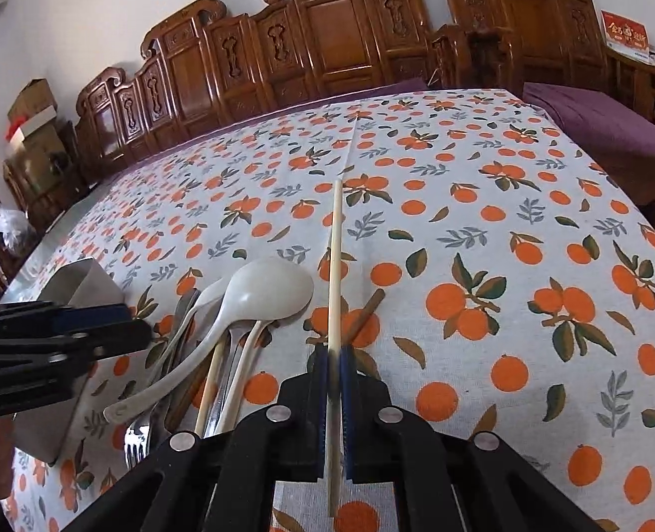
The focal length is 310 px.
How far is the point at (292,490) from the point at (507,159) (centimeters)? 34.0 cm
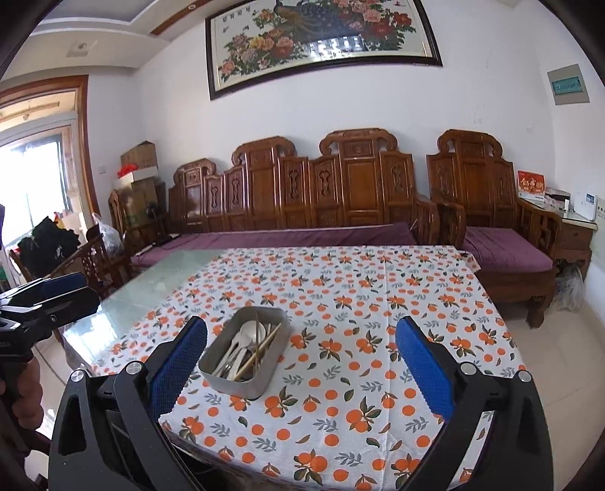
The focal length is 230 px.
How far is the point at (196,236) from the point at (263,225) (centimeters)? 59.9 cm
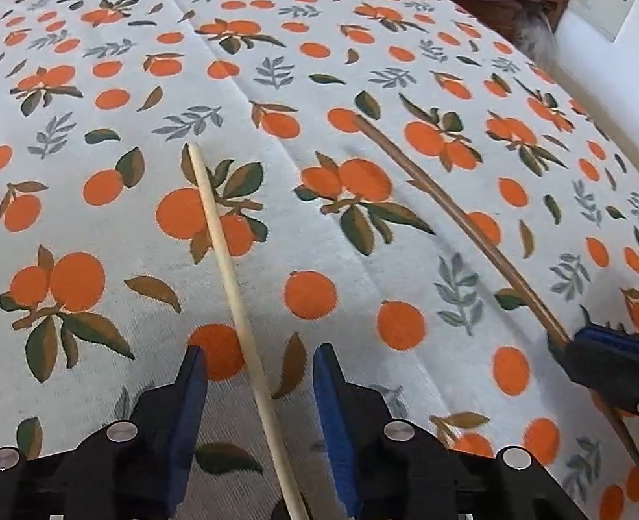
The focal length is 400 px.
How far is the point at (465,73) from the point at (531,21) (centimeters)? 146.5 cm
